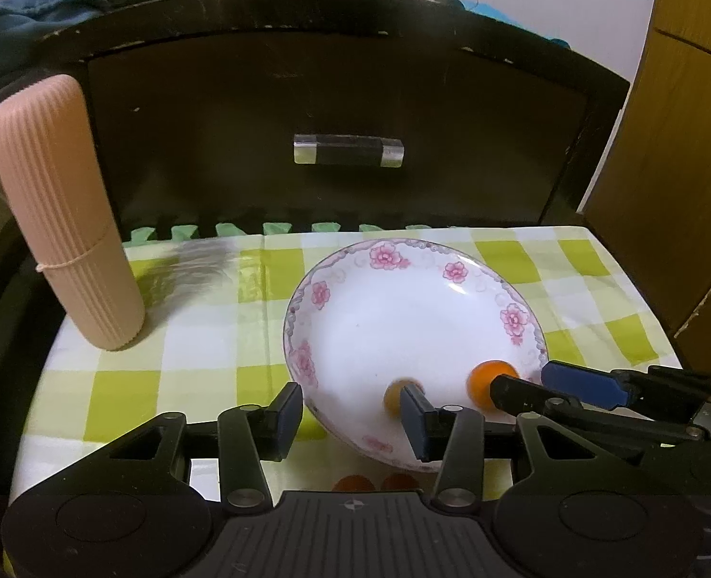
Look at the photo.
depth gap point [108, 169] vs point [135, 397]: 0.059 m
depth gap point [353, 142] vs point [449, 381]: 0.039 m
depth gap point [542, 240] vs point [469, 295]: 0.078 m
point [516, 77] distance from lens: 0.245 m
